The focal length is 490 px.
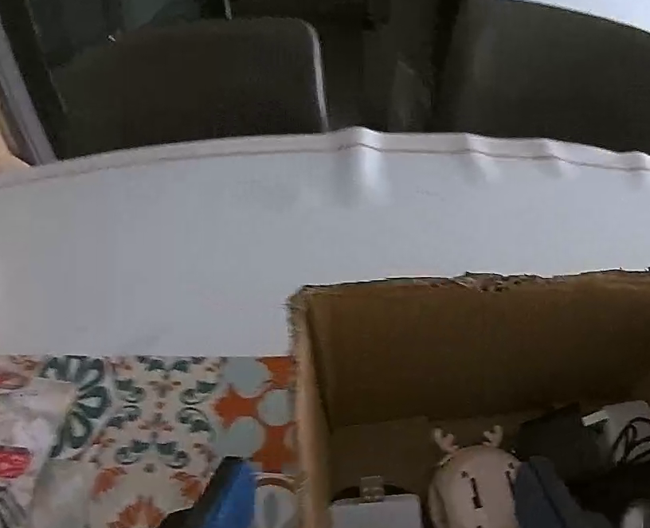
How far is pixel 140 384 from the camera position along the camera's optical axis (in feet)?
1.18

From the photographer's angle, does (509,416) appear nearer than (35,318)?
Yes

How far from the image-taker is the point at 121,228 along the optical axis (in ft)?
1.59

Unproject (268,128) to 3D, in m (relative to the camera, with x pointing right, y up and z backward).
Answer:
(-0.072, 0.169, -0.593)

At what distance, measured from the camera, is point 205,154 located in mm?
557

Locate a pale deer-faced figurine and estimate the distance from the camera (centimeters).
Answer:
(473, 501), 24.2 centimeters

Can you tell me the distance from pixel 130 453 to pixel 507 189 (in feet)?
1.41

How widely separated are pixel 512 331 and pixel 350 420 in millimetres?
127

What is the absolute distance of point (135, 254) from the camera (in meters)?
0.46

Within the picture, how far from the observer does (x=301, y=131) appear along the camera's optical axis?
1.940ft

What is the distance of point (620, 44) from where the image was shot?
0.59m

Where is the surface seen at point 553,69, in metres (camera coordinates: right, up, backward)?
(0.325, 0.302, -0.634)

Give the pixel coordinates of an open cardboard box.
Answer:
(311, 436)

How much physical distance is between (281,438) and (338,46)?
2.35m

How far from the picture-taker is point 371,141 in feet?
1.77

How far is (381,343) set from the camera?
23.9 centimetres

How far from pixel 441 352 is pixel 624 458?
0.482 ft

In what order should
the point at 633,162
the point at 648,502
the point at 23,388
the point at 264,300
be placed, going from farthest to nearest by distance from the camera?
the point at 633,162 → the point at 264,300 → the point at 23,388 → the point at 648,502

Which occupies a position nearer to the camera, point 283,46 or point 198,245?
point 198,245
